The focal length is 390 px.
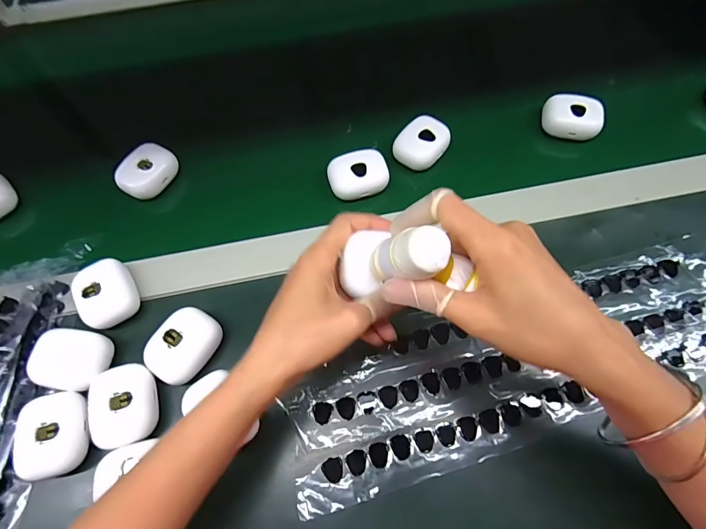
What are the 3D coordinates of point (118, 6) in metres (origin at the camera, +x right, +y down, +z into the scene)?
(-0.362, -0.397, 0.605)

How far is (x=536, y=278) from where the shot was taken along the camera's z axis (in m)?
0.189

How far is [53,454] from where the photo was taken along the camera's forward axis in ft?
0.929

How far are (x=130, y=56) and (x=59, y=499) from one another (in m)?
0.652

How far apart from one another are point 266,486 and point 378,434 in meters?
0.092

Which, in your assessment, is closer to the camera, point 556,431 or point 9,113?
point 556,431

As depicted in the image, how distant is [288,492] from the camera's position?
0.290 m

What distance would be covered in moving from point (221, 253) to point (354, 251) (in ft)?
0.599

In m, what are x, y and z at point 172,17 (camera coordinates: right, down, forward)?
(-0.299, -0.410, 0.651)

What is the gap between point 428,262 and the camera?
19.1cm

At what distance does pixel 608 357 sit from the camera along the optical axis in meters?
0.186

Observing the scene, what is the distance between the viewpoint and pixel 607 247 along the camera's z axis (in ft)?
1.196

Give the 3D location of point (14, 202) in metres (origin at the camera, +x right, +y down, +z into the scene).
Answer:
(-0.357, -0.066, 0.414)

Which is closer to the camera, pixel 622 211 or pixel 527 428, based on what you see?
pixel 527 428

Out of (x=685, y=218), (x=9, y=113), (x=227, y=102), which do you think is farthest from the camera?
(x=9, y=113)

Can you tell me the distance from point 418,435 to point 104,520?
0.206 m

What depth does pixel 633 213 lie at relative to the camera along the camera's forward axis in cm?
37.8

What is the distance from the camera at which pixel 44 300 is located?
34.7cm

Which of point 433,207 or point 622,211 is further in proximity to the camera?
point 622,211

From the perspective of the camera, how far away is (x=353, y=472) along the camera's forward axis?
295 millimetres

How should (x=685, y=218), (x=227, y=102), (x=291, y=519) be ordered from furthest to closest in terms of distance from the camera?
(x=227, y=102), (x=685, y=218), (x=291, y=519)

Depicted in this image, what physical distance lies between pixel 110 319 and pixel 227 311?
0.093 m
